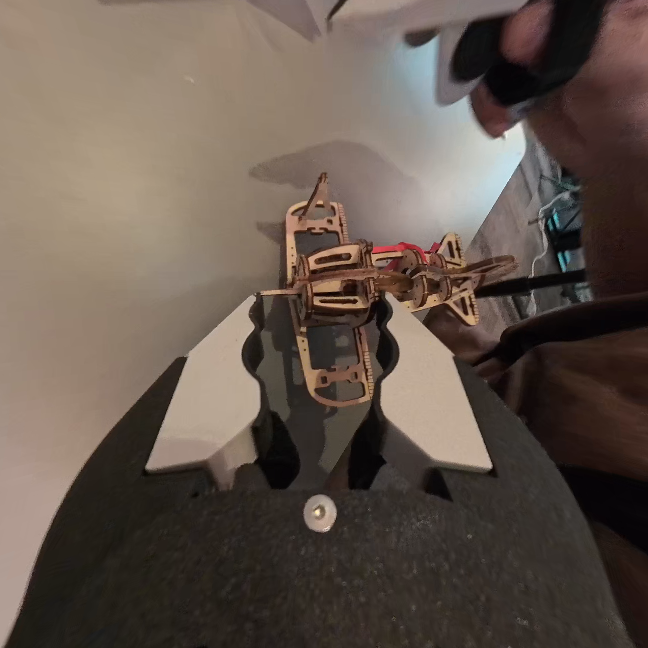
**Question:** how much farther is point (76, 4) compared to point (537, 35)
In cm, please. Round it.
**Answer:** ~2 centimetres.

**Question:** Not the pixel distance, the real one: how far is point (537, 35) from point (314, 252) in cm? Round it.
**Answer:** ~12 centimetres.

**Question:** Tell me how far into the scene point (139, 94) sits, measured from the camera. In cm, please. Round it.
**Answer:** ~14 centimetres.

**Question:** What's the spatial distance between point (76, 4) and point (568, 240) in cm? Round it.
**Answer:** ~340 centimetres.

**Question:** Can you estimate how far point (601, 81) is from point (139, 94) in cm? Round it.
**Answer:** ~23 centimetres.

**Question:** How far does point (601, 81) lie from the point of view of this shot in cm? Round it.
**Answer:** ~13 centimetres.

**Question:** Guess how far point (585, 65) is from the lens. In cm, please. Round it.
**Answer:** ~13 centimetres.

